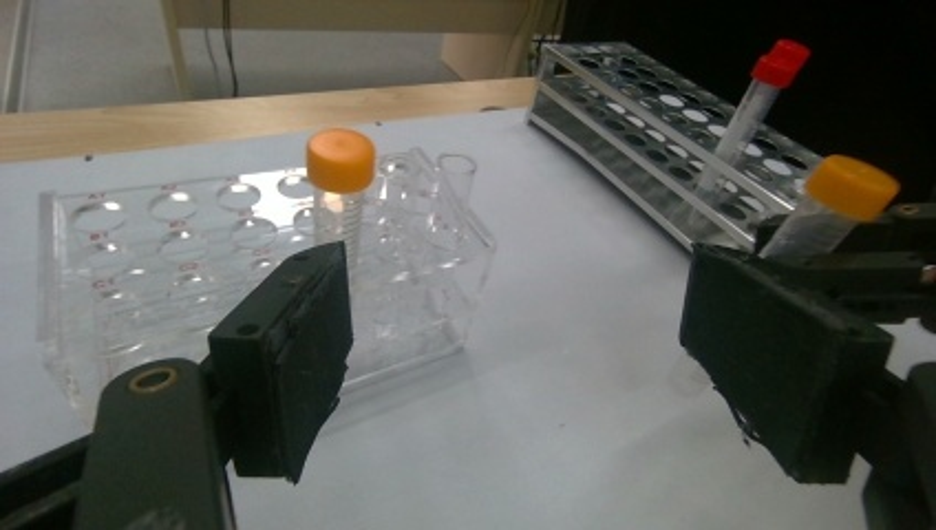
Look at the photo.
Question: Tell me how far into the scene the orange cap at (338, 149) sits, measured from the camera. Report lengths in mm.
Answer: 144 millimeters.

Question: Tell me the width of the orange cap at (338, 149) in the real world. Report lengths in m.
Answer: 0.019 meters.

